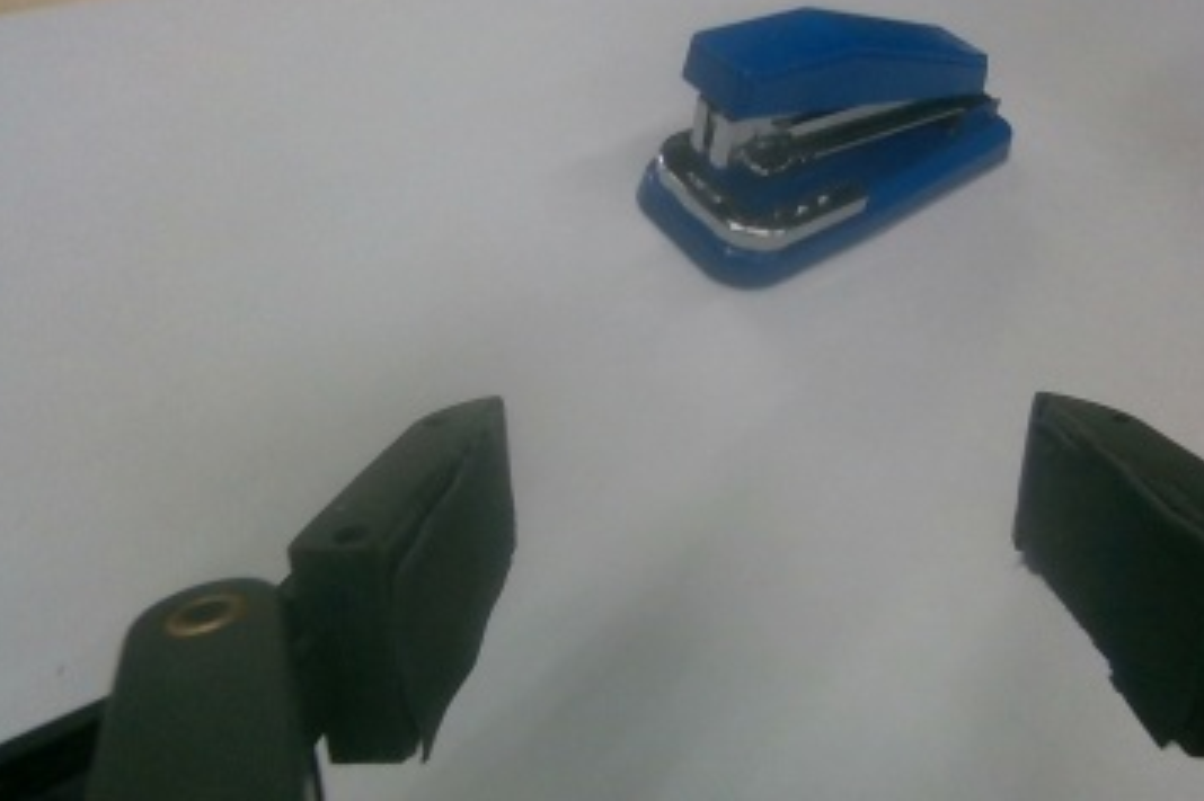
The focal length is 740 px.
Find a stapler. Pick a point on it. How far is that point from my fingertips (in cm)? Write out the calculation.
Where the fingertips would meet: at (756, 444), depth ~ 11.4 cm
Stapler: at (850, 123), depth ~ 21.9 cm
Forward = object depth - fingertip depth = 21.9 - 11.4 = 10.5 cm
Right of the fingertips ~ 3.7 cm
Down from the fingertips ~ -8.9 cm
Straight-line distance = sqrt(forward**2 + right**2 + down**2) = sqrt(10.5**2 + 3.7**2 + (-8.9)**2) = 14.3 cm
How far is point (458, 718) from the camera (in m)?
0.13
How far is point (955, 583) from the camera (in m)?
0.16
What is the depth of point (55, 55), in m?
0.24
